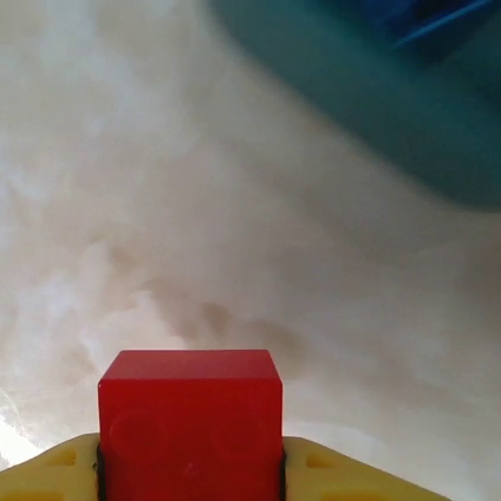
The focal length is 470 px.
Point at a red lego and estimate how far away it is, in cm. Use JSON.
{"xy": [192, 418], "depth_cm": 7.6}
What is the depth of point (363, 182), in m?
0.151
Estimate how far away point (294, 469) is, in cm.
7.7
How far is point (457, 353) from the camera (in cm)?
15.2
